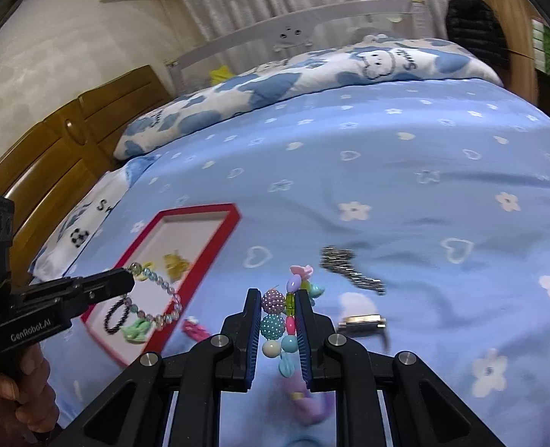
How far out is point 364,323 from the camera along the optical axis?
0.176 meters

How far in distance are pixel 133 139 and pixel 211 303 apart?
1.170 metres

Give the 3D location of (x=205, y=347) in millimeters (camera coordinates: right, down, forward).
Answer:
(-24, 43, 72)

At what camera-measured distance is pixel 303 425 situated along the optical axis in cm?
13.3

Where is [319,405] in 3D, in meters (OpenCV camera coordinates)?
(0.035, 0.139, 0.138)

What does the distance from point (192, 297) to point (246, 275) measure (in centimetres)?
7.8

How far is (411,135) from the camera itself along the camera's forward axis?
1.308 feet

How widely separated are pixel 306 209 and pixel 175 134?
3.019 ft

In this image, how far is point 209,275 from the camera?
30.2cm

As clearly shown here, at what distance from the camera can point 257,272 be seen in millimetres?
281

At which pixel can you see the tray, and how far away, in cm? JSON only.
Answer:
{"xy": [232, 218], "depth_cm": 35.7}

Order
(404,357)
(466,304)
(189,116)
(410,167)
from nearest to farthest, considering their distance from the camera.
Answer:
(404,357) → (466,304) → (410,167) → (189,116)

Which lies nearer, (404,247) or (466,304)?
(466,304)

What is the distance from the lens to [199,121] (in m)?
0.943

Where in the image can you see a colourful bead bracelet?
(281, 324)

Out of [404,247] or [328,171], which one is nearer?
[404,247]

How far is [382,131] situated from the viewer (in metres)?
0.441

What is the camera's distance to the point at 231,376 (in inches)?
2.45

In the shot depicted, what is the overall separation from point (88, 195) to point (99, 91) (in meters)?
0.700
